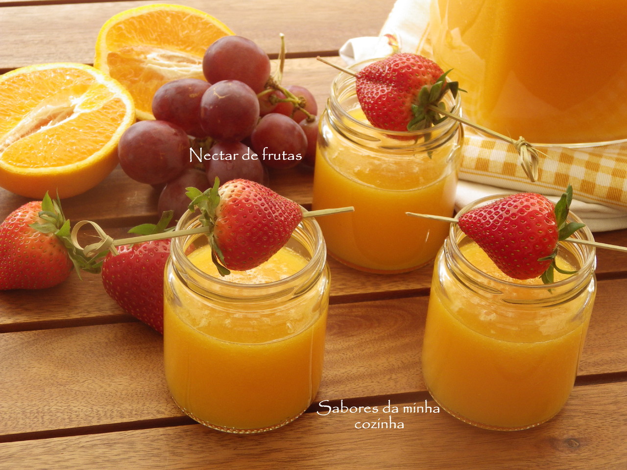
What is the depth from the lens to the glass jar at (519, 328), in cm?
65.0
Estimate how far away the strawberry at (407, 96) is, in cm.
65.2
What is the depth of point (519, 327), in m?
0.617
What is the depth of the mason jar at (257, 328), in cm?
64.0
